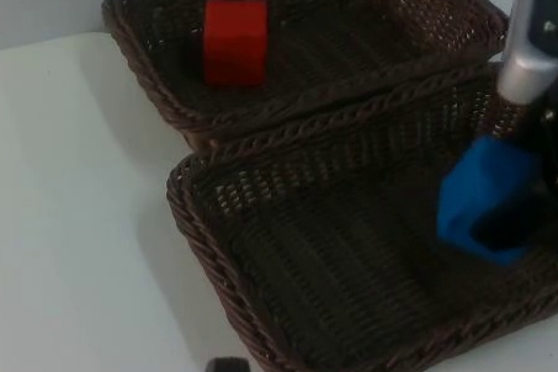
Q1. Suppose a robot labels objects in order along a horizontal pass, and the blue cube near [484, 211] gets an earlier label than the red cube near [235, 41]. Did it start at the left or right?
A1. Right.

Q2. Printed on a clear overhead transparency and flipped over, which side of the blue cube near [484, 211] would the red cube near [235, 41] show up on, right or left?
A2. Right.

